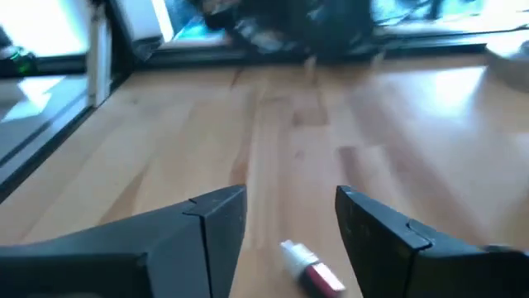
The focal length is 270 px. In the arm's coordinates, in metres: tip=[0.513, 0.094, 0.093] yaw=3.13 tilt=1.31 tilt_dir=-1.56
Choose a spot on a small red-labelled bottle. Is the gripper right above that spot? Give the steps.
Small red-labelled bottle: pixel (312, 269)
Going straight down, the gripper lands: below the picture
Offset right in the picture ≈ 0.010 m
Offset up in the picture ≈ 0.018 m
Picture right, in the arm's axes = (cos(yaw), sin(yaw)) = (cos(3.13), sin(3.13)) = (-1.000, 0.012)
Picture up, in the arm's axes = (-sin(yaw), cos(yaw)) = (-0.012, -1.000)
Move = offset right × picture right + offset up × picture up = 0.010 × (-1.000, 0.012) + 0.018 × (-0.012, -1.000) = (-0.010, -0.018) m
New position = tip + move = (0.513, 0.094) + (-0.010, -0.018) = (0.503, 0.076) m
Distance to move = √((-0.010)² + (-0.018)²) = 0.021 m
Lined up (within 0.02 m)? 0.021 ≥ 0.02, so no
